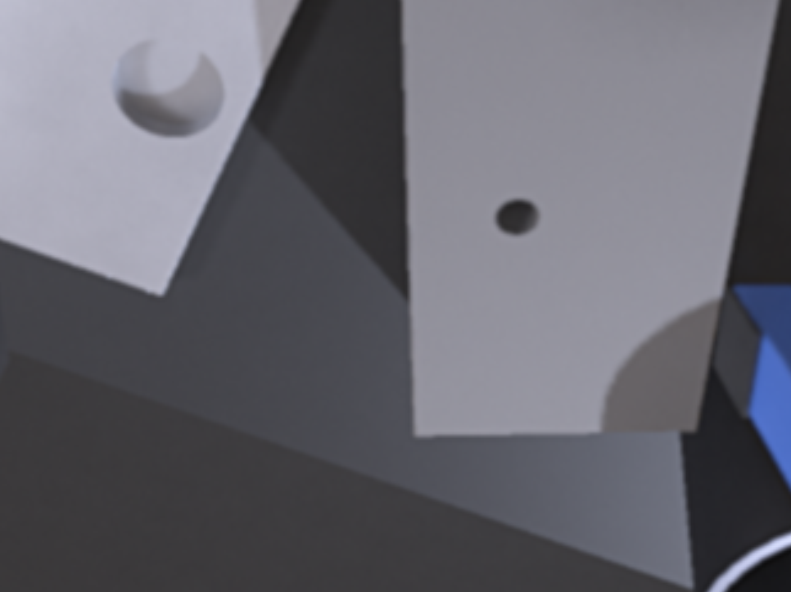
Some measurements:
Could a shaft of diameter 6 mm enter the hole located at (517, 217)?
yes
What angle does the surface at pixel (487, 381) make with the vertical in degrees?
90°
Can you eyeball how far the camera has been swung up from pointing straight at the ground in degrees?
40°
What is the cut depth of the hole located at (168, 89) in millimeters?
7 mm
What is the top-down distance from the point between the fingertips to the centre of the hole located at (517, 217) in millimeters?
46 mm
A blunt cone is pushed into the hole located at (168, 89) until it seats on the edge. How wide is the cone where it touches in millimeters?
28 mm
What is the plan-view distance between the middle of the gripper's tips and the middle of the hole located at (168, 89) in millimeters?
57 mm
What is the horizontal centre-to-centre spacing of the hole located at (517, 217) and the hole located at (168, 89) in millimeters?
84 mm
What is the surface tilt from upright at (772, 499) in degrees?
8°
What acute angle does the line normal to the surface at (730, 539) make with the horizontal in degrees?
8°
